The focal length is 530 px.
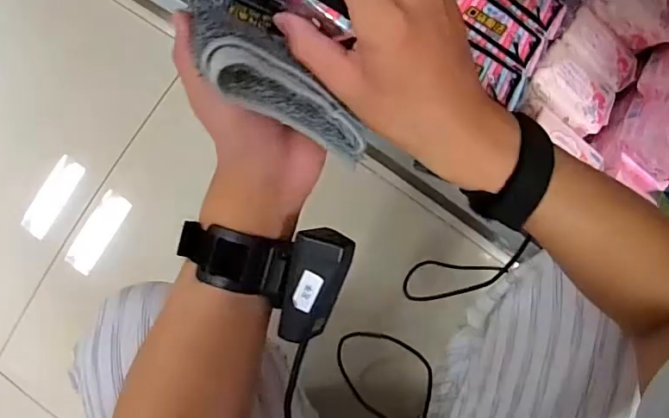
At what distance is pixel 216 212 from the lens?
1.031ft

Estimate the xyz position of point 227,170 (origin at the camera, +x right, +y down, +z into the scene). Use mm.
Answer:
(-63, -23, 310)

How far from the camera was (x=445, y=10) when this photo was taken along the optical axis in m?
0.26

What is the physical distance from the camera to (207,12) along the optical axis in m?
0.31

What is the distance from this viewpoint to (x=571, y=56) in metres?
0.55

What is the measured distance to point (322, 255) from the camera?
1.009ft

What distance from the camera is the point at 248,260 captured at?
0.31 metres

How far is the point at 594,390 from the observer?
38.6 cm

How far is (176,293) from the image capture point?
31.6 centimetres

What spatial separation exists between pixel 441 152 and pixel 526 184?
52 millimetres

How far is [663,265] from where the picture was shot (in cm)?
29.1

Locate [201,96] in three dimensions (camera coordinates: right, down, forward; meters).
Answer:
(-0.077, -0.065, 0.296)

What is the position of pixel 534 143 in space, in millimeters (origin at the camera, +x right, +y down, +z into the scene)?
(114, -37, 286)
